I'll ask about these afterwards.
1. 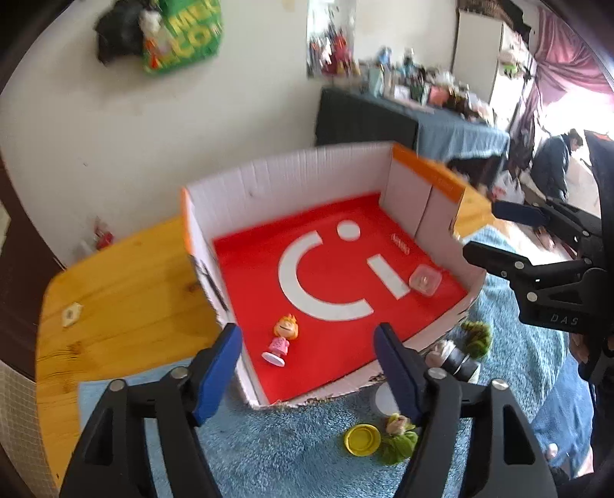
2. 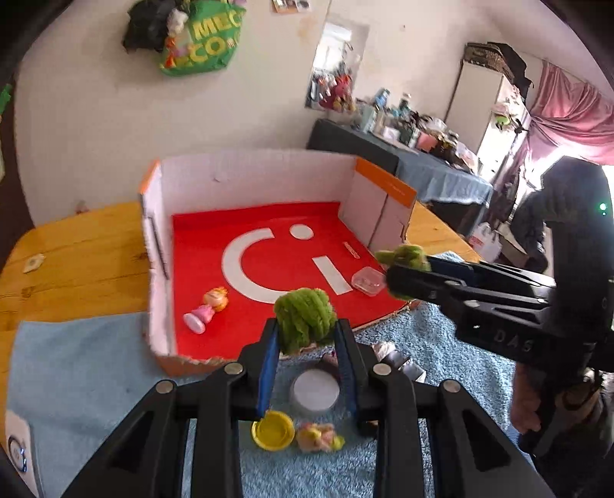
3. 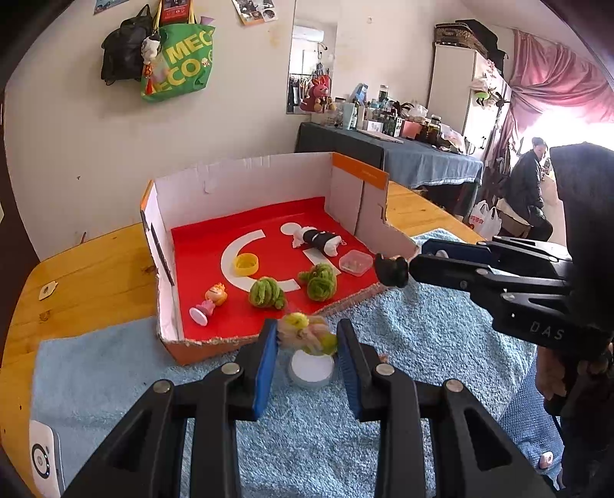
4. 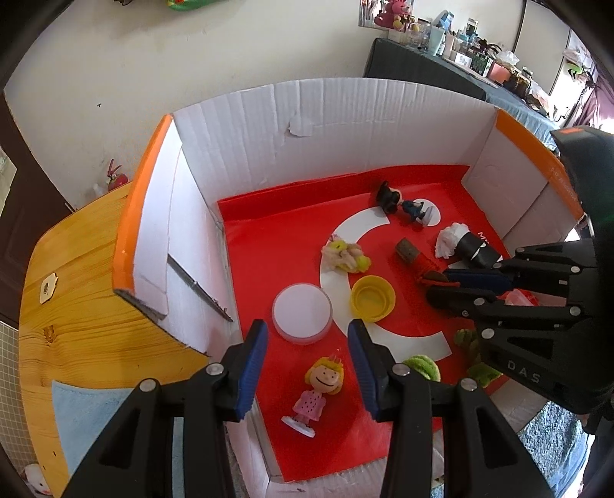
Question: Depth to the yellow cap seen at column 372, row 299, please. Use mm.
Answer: 152 mm

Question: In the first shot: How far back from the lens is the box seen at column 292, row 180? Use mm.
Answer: 271 mm

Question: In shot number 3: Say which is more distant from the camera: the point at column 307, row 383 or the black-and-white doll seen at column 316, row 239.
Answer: the black-and-white doll seen at column 316, row 239

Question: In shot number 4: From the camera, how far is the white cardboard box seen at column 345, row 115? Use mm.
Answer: 135 mm

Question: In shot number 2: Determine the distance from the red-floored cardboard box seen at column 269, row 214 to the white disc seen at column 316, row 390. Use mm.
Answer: 254 mm

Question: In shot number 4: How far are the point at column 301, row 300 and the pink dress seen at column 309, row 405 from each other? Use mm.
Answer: 65 mm

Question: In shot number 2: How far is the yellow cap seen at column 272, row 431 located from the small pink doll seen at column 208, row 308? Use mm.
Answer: 122 mm

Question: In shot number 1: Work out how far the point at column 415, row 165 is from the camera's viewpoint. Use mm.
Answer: 269 mm

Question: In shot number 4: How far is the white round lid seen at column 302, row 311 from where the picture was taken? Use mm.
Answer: 143 mm

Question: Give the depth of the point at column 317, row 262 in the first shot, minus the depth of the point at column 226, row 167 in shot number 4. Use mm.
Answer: 148 mm

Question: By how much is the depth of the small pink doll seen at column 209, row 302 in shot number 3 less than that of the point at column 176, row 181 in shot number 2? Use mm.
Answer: 33 mm

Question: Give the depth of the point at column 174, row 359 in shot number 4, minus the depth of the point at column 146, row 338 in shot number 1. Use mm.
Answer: -80 mm

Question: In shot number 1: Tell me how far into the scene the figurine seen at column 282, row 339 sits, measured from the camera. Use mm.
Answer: 212 mm

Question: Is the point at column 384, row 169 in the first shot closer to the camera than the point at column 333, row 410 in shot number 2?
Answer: nope

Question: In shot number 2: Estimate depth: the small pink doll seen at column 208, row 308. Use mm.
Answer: 201 mm

